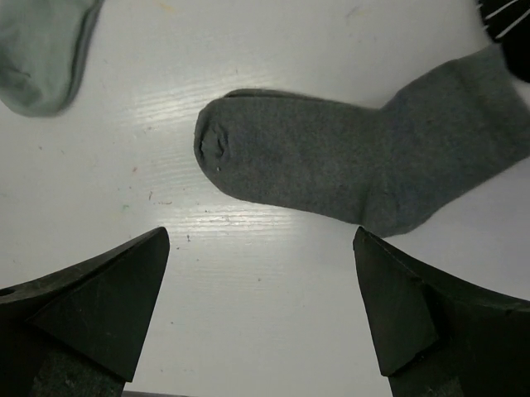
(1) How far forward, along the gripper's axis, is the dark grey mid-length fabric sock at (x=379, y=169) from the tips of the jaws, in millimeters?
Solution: 92 mm
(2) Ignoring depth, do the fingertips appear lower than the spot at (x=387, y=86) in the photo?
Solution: Yes
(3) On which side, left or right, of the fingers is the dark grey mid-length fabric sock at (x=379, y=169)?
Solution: Right
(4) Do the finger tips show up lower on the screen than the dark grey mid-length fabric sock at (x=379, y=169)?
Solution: Yes
